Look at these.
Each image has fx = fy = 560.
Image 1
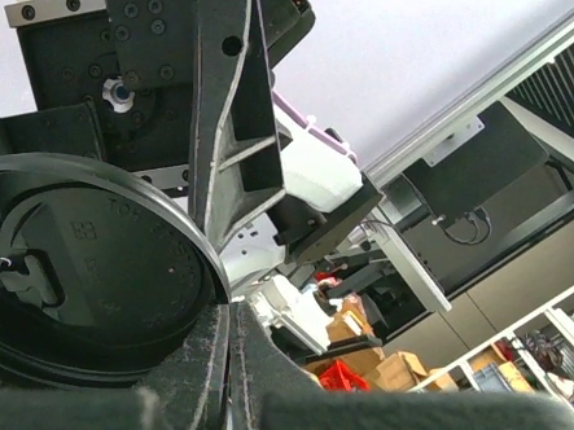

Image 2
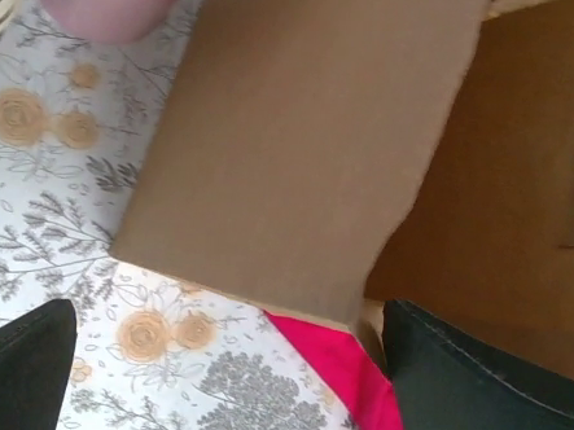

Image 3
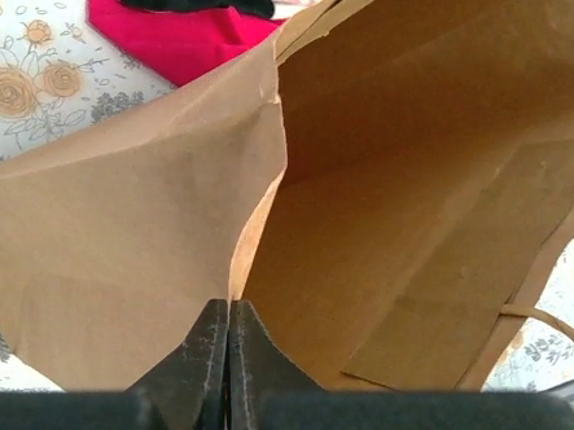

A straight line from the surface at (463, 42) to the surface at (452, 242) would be 10.2cm long.
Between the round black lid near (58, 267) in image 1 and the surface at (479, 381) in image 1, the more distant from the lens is the surface at (479, 381) in image 1.
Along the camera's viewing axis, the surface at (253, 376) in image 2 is 45.8cm out.
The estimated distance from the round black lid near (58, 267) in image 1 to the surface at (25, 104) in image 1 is 70.4cm.
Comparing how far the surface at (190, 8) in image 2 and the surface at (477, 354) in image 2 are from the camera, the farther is the surface at (190, 8) in image 2.
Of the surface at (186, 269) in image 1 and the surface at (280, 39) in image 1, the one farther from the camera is the surface at (280, 39) in image 1.
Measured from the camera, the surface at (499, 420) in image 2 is 8.7cm away.
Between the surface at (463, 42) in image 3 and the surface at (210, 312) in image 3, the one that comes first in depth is the surface at (210, 312) in image 3.
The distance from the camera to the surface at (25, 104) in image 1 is 75.6cm.
